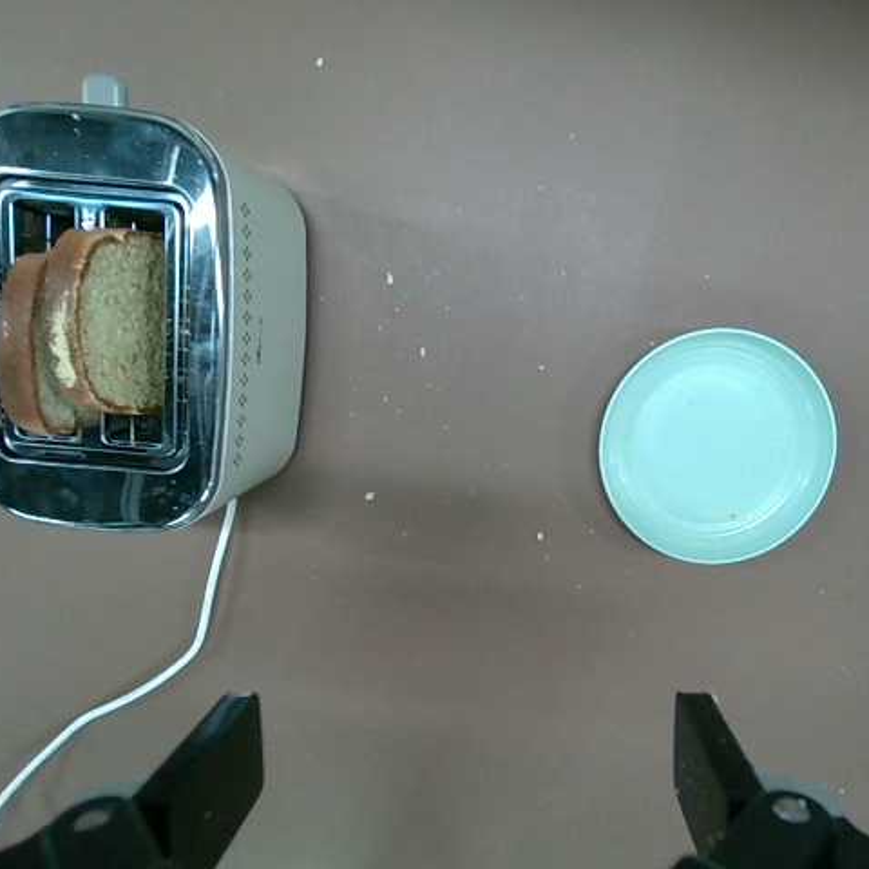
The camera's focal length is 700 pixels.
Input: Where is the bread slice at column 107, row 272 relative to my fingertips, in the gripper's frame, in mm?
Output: Move 214 mm to the left, 136 mm up and 230 mm forward.
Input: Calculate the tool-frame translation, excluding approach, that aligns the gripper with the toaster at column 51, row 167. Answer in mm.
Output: The in-plane displacement from the gripper axis to the toaster at column 51, row 167 amounts to 251 mm to the left and 196 mm up.
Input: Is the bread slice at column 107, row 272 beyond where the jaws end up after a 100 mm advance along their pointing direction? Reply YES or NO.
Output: YES
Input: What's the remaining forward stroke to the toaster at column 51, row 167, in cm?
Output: 24.5 cm forward.
